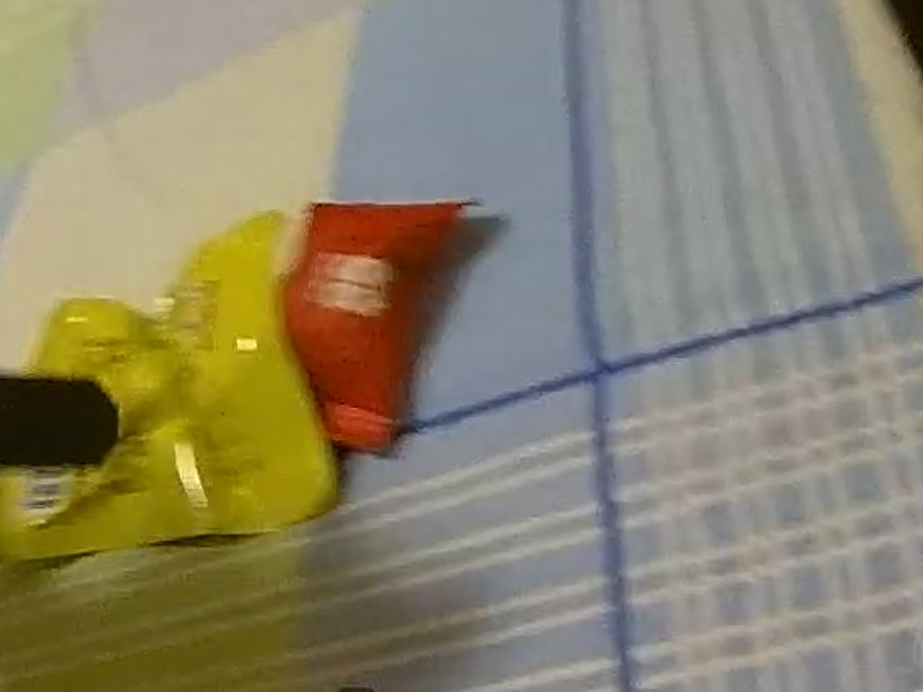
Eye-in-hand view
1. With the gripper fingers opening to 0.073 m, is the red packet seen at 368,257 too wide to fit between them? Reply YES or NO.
NO
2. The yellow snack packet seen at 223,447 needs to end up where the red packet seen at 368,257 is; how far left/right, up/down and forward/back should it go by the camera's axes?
right: 0.036 m; up: 0.045 m; back: 0.002 m
